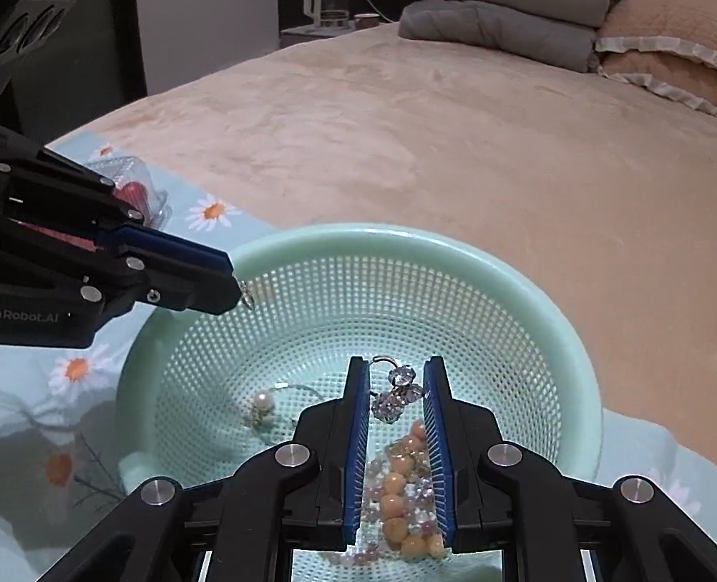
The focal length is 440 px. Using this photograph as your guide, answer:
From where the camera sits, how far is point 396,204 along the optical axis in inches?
15.86

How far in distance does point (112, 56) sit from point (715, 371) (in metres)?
2.03

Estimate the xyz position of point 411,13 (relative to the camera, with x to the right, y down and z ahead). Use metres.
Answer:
(0.148, -0.835, 1.137)

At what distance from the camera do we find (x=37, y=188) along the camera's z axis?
138mm

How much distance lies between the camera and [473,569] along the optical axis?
0.12 meters

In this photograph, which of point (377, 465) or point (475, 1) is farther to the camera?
point (475, 1)

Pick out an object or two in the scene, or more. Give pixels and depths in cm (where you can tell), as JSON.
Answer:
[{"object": "rhinestone earring", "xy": [397, 393]}, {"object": "kettle", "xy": [328, 1], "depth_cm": 146.9}]

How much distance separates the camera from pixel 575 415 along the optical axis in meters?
0.16

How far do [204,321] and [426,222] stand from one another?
0.742 ft

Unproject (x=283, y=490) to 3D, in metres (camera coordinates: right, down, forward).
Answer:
(-0.014, 0.036, 0.074)

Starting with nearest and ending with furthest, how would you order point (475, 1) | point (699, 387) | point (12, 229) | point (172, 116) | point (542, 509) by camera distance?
point (542, 509), point (12, 229), point (699, 387), point (172, 116), point (475, 1)

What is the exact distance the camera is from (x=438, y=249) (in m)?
0.24

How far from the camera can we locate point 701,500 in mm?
172

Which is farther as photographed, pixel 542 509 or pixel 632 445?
pixel 632 445

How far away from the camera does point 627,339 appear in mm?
274

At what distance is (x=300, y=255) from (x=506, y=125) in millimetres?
467

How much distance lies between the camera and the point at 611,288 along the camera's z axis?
1.032 feet

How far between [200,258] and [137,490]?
11.6 centimetres
